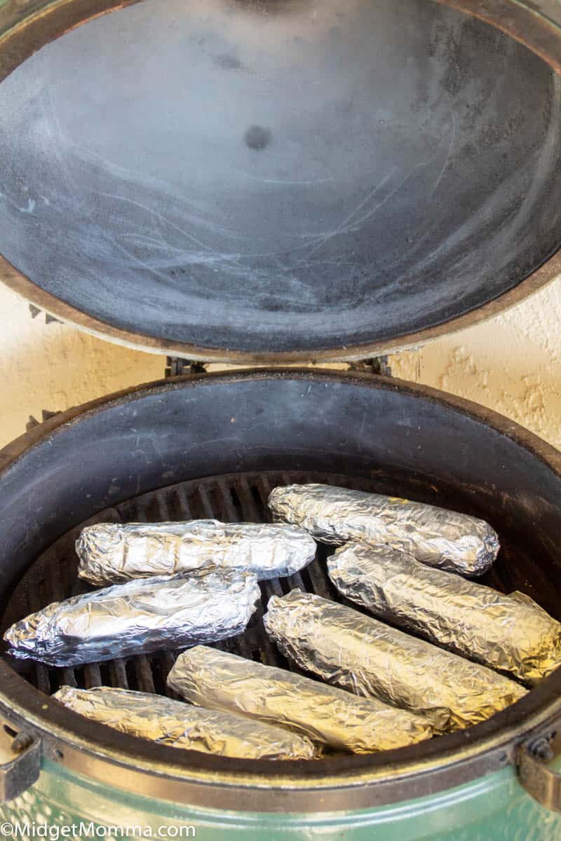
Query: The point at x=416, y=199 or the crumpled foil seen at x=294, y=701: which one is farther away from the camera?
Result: point at x=416, y=199
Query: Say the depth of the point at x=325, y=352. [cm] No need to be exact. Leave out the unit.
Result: 124
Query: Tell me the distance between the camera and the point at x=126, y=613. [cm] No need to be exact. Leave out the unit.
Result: 108
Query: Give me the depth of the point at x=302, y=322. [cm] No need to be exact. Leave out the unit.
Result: 126
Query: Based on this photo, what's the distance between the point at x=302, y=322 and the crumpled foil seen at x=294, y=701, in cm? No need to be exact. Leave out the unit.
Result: 39
